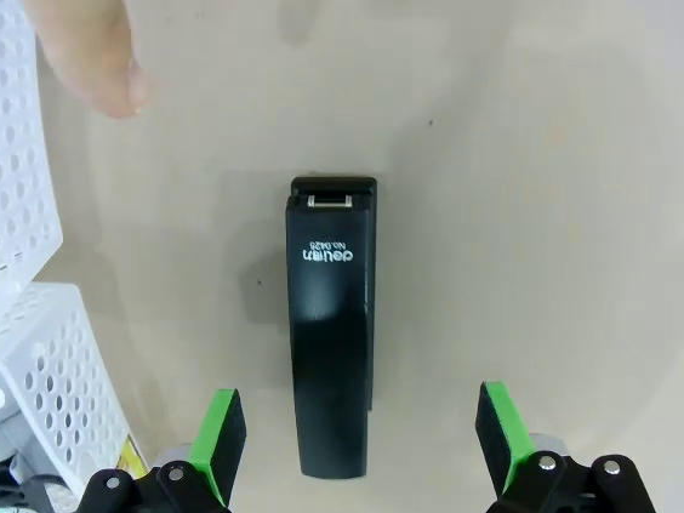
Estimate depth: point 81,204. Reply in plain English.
Its depth is about 17.6 cm.
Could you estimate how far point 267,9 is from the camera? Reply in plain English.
Depth: 14.0 cm.
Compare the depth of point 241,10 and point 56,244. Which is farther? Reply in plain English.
Point 56,244, it's more distant.
